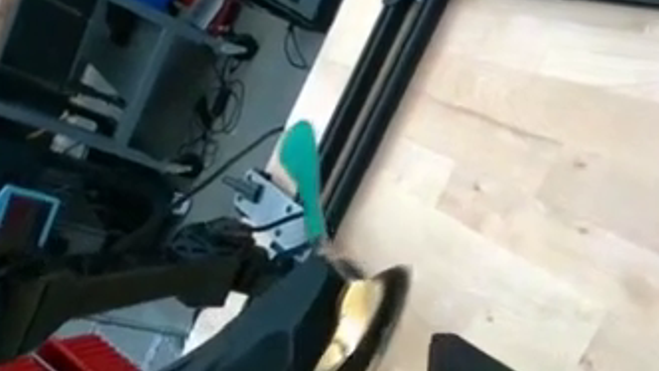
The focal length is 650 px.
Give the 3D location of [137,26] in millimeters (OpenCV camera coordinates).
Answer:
(-860, -705, 2893)

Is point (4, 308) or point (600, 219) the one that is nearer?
point (4, 308)

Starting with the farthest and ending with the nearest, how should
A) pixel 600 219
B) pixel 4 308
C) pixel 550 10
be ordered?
pixel 550 10
pixel 600 219
pixel 4 308

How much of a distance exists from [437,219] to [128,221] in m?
2.428

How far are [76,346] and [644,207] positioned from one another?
179.2 cm

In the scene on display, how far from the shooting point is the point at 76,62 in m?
3.448

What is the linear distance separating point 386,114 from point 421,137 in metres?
0.057

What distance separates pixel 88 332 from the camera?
6.647ft

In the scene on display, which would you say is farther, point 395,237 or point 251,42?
point 251,42

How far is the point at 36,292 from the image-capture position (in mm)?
388

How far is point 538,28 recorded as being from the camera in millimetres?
571

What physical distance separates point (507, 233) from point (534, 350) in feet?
0.326

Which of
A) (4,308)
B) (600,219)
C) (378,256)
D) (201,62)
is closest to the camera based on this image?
(4,308)

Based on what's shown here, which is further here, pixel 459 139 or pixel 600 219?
pixel 459 139

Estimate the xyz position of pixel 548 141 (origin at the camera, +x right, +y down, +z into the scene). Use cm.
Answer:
(17.6, -3.4, 52.7)

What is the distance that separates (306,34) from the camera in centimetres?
241.5

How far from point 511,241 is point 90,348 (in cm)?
169.1

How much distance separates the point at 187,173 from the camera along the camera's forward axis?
282.8 centimetres

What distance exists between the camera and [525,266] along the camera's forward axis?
1.661 feet

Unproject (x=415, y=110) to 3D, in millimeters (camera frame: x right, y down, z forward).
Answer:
(86, -75, 661)

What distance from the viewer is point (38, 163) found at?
246.4 centimetres

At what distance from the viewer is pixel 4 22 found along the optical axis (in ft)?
7.419

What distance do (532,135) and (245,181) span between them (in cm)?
39.2
